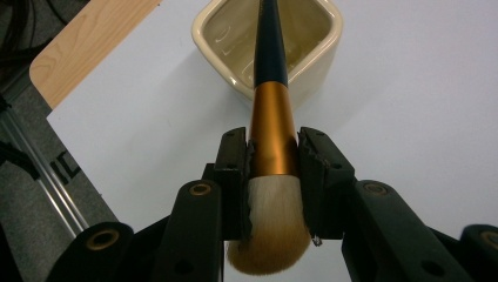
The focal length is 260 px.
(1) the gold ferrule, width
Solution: 1.8 cm
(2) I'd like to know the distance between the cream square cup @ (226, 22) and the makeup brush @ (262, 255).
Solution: 17.6 cm
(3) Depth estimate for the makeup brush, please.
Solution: 8.1 cm
